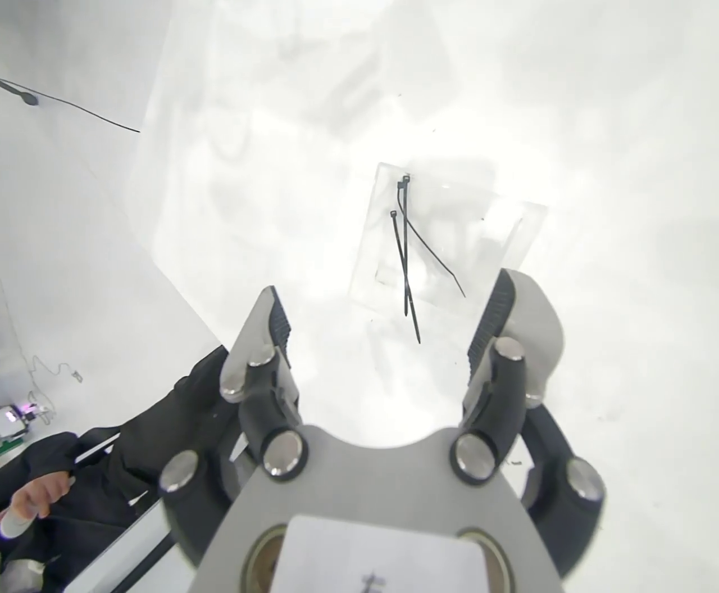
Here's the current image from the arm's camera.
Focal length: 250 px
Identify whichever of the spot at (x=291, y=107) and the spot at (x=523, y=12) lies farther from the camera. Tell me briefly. It's the spot at (x=291, y=107).
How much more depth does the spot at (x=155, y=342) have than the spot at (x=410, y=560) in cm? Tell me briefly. 159.6 cm, approximately.
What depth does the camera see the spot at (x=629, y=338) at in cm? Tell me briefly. 15.5 cm or so.
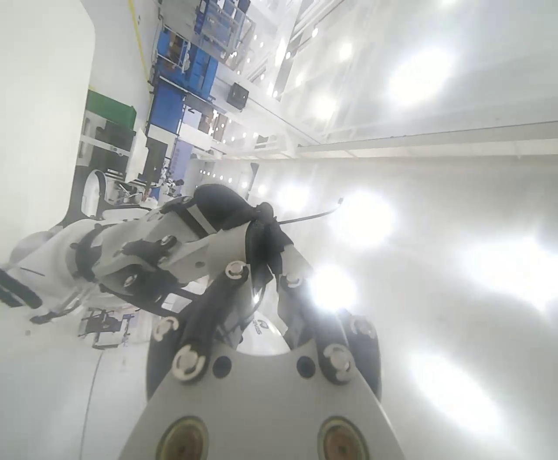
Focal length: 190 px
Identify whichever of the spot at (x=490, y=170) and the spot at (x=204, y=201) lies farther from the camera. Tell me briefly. It's the spot at (x=490, y=170).
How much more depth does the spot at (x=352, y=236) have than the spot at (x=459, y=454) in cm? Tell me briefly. 121.5 cm, approximately.
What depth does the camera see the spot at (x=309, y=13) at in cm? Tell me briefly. 448.9 cm or so.
